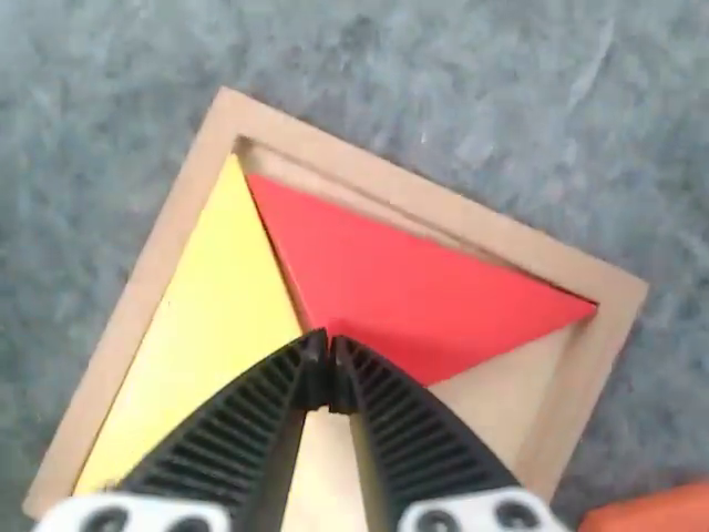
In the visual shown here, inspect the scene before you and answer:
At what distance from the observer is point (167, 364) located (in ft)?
0.436

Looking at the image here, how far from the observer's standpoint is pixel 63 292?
143 mm

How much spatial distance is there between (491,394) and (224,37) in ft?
0.408

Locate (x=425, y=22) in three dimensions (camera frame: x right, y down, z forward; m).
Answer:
(0.022, -0.067, 0.143)

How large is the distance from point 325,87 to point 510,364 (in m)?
0.092

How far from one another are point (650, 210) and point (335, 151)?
0.292 feet

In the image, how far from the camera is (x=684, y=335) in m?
0.139

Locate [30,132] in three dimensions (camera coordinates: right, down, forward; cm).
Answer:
(-9.2, -3.7, 14.6)

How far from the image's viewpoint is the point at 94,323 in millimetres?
142

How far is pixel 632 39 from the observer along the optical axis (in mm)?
142

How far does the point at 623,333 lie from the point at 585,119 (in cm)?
5.9

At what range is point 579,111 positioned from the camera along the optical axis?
14.1 centimetres

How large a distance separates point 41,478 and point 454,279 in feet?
0.399

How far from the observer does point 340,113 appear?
0.465ft

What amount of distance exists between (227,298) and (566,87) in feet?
0.362

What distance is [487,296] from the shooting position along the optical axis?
0.430ft

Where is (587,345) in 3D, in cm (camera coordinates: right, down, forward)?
(6.1, 2.2, 13.0)

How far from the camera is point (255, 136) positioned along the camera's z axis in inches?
5.26
